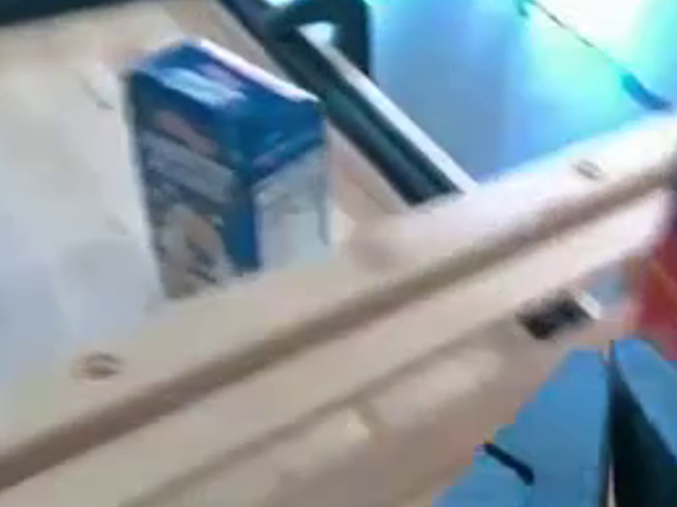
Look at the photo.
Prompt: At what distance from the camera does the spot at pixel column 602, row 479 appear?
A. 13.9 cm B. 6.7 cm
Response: B

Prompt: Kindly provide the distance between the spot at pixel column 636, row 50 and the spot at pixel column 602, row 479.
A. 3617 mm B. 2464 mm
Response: B

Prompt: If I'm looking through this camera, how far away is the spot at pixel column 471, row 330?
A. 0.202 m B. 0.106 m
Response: A

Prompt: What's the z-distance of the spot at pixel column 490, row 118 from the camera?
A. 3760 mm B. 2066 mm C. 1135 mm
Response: B

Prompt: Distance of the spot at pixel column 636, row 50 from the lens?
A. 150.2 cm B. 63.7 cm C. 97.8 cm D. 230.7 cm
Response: D

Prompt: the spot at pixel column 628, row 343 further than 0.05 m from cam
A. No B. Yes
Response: B

